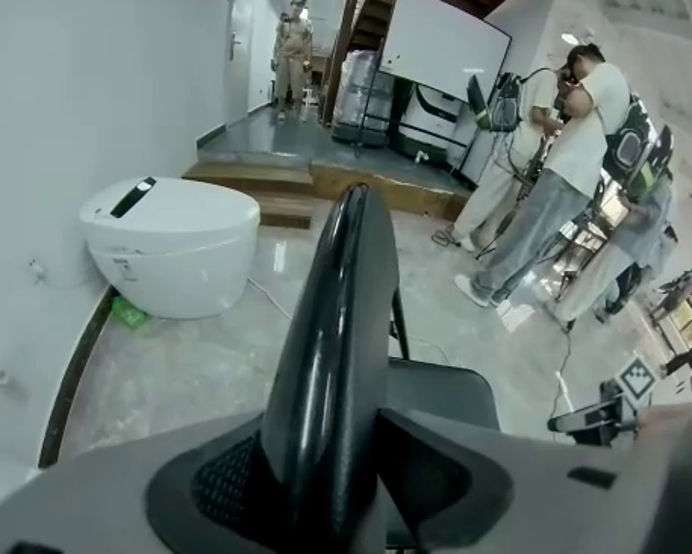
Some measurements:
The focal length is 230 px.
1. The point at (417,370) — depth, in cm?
52.1 centimetres
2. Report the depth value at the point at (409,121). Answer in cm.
250.1 centimetres
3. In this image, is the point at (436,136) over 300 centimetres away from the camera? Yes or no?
no
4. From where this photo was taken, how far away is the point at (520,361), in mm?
1158 millimetres
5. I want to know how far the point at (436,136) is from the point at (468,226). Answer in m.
1.208 metres
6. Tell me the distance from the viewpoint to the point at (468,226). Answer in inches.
71.6 inches
